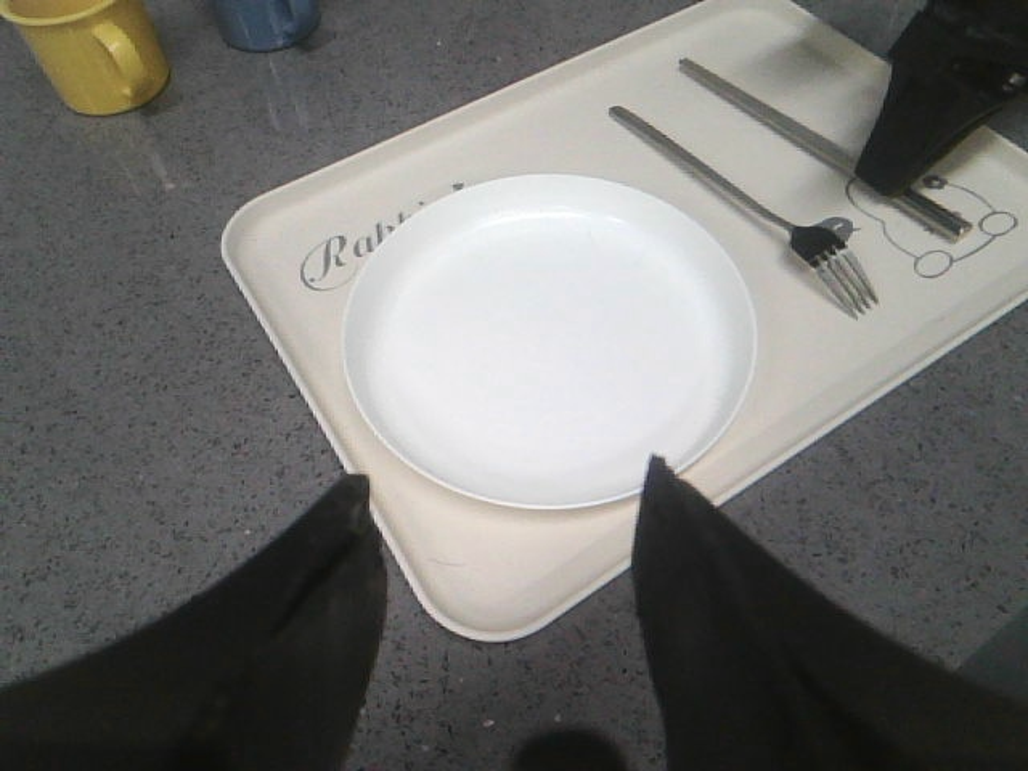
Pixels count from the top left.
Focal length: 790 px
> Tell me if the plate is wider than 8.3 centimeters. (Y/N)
Y
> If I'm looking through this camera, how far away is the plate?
36.6 centimeters
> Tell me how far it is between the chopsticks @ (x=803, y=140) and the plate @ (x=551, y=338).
19.2 centimeters
